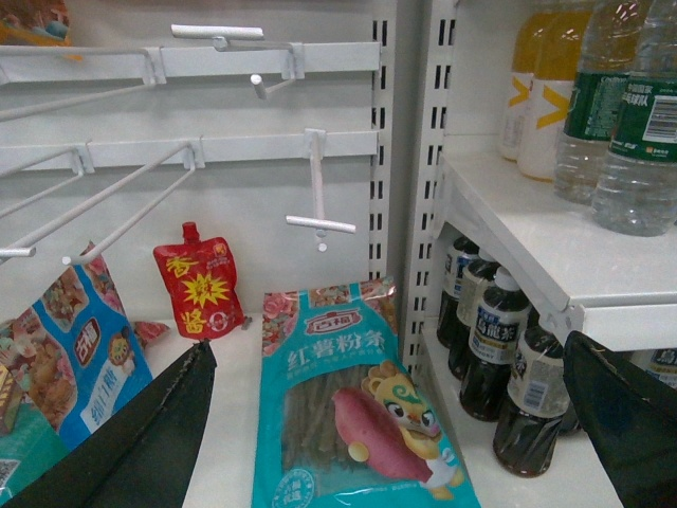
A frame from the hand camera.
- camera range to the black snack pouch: Not in this picture.
- farther of the spot at pixel 489,319 and the spot at pixel 209,398: The spot at pixel 489,319.
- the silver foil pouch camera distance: Silver foil pouch not found.
